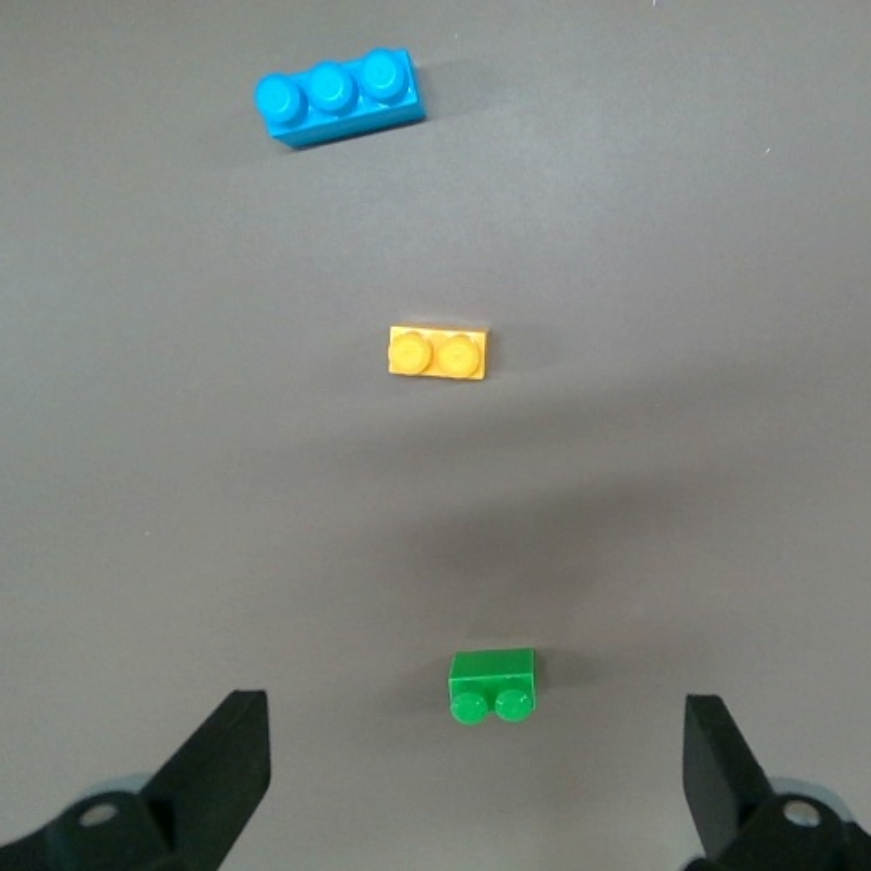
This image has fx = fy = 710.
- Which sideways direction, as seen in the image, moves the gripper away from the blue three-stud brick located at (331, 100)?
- right
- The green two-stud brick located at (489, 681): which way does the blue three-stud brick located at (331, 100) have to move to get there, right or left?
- right
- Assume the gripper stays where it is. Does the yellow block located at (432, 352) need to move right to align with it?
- yes
